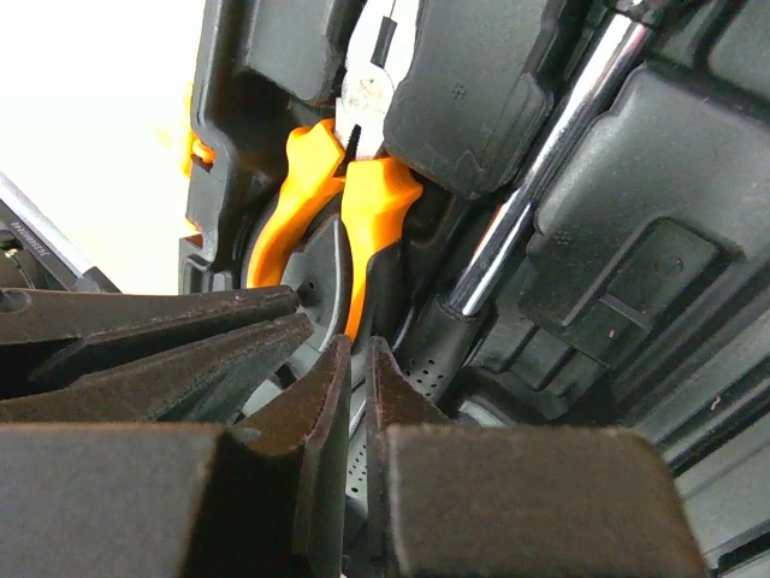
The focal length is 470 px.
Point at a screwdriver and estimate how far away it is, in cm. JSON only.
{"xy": [431, 352], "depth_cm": 13.2}
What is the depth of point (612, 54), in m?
0.08
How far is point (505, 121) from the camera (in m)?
0.09
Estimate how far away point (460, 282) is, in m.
0.12
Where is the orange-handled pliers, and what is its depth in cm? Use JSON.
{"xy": [378, 187], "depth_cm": 11.7}
